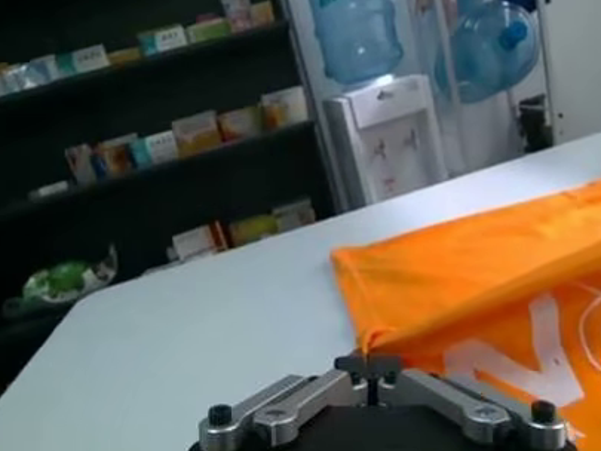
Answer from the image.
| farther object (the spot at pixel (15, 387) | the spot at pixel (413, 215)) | the spot at pixel (413, 215) |
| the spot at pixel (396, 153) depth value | 1.56 meters |
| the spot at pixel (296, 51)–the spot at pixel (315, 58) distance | 0.08 meters |
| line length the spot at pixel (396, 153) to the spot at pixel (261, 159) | 0.53 meters |
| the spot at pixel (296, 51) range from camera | 1.70 meters |
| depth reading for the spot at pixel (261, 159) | 1.83 meters |
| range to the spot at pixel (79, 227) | 1.83 meters |
